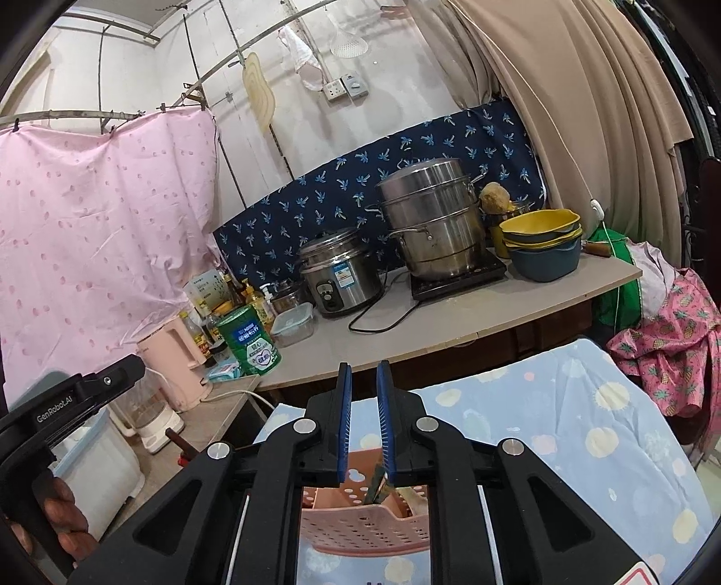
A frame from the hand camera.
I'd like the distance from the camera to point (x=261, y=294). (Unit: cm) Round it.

115 cm

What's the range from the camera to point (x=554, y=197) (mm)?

791 mm

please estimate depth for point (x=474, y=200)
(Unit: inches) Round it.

28 in

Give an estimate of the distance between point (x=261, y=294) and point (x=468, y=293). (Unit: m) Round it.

0.83 m

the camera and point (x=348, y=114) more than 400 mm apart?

yes

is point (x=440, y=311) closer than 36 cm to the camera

no

